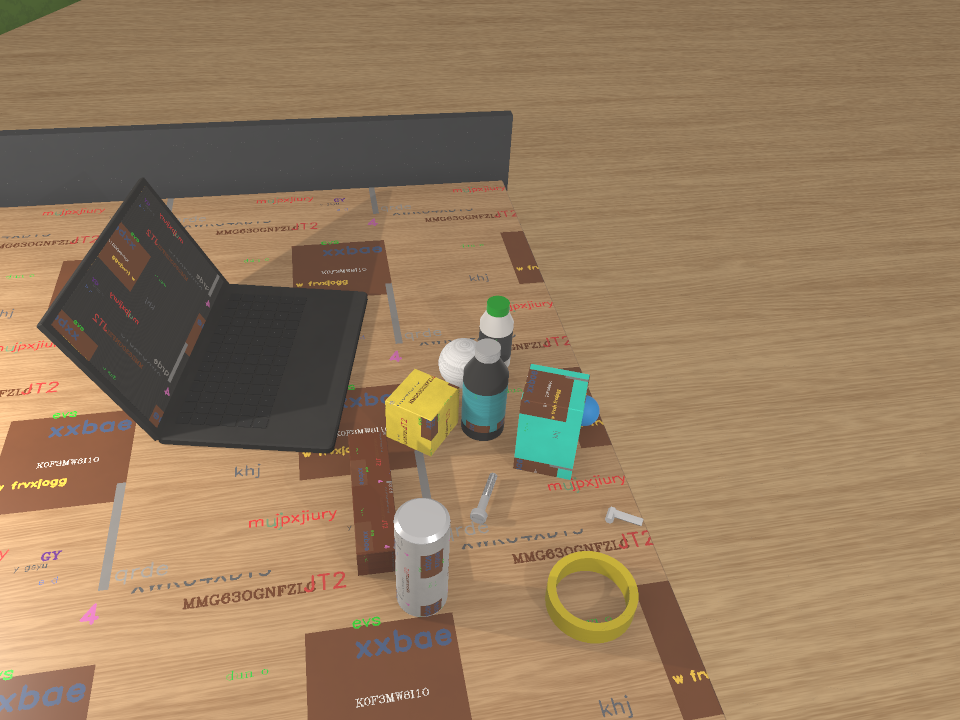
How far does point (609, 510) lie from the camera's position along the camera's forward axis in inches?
36.57

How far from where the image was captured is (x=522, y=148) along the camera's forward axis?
9.889ft

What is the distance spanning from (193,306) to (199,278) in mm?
52

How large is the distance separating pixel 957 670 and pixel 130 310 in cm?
158.0

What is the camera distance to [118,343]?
0.954 m

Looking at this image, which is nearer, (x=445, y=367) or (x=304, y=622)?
(x=304, y=622)

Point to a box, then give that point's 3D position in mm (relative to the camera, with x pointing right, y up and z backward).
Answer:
(422,412), at (-68, -62, -953)

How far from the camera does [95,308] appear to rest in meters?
0.936

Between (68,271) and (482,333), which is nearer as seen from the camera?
(482,333)

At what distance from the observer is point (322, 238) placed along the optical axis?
4.354 ft

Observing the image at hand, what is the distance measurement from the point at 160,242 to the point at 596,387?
1.243 meters

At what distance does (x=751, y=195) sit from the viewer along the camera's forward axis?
2834 mm

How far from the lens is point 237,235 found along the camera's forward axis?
1.322 metres

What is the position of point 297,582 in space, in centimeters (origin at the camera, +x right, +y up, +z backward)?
(-19.2, -23.4, -84.8)

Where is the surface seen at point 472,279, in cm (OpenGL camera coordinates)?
(-1.2, 12.6, -126.2)

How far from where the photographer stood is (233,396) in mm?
1029

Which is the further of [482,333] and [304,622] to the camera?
[482,333]

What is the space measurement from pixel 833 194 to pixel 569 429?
2366 millimetres
